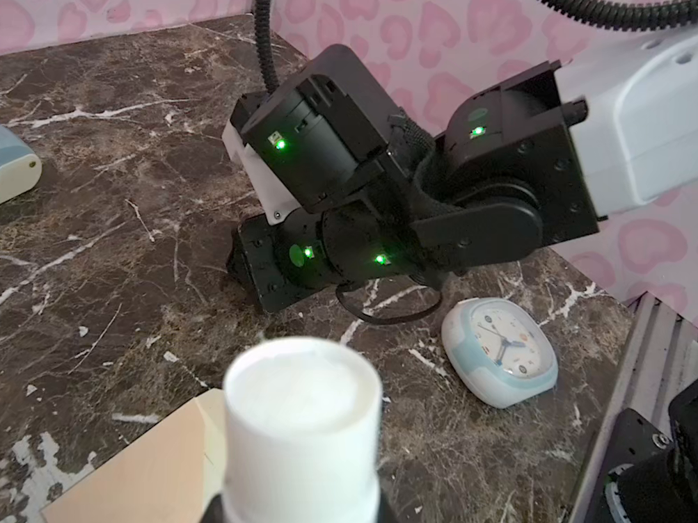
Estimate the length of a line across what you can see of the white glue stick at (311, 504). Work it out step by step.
Real size ≈ 2.3 cm
Edges: (222, 502), (377, 506)
Apparent size = sqrt((377 - 222)^2 + (506 - 502)^2) = 155 px
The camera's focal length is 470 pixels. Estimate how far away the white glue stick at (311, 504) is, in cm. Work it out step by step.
Distance from the camera = focal length * real size / apparent size = 470 * 2.3 / 155 = 7.0 cm
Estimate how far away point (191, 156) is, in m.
0.517
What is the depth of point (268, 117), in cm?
23.4
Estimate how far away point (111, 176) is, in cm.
46.5
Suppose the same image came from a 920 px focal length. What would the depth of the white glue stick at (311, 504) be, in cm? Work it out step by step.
Distance from the camera = focal length * real size / apparent size = 920 * 2.3 / 155 = 13.7 cm
